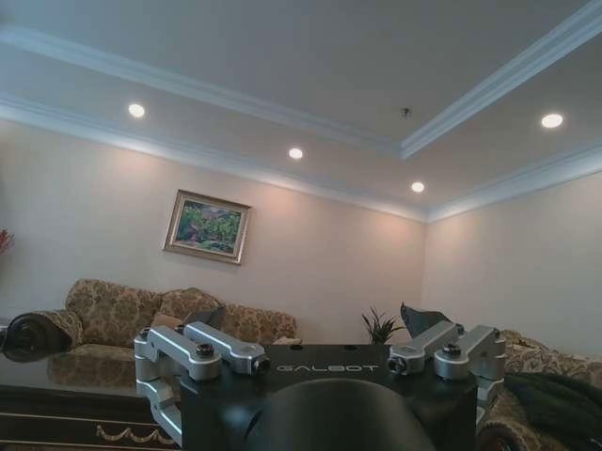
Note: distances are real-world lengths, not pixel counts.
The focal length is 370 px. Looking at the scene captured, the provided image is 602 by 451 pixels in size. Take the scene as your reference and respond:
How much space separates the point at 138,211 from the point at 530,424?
352.8cm

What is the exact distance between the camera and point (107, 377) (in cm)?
175.7

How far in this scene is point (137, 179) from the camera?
3.768 metres

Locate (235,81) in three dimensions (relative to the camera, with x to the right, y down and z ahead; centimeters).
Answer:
(-48.6, -116.9, 291.3)

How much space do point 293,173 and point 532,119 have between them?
7.892 ft

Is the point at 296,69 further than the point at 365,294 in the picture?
No

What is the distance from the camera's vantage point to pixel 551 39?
80.28 inches

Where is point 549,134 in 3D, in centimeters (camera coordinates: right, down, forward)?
(192.5, -71.1, 276.9)

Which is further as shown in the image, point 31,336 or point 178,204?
point 178,204

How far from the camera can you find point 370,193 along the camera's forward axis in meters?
4.506

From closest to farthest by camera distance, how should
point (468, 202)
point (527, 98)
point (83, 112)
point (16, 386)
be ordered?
point (16, 386)
point (527, 98)
point (83, 112)
point (468, 202)

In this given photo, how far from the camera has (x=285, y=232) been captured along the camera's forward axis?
411.8 centimetres

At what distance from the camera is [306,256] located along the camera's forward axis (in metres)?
4.133

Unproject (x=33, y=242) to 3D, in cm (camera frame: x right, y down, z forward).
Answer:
(-244.8, 13.8, 338.4)

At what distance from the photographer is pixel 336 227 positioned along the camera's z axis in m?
4.313

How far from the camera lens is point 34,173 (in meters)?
3.498

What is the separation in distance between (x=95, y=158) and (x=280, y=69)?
221.2 centimetres

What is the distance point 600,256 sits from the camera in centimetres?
254.9

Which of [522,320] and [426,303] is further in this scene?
[426,303]

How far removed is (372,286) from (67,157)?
350.8 cm

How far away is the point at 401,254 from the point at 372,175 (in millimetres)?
1114

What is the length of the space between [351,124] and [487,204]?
5.526 feet

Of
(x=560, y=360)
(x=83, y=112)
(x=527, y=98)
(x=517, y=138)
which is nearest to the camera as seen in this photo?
(x=560, y=360)
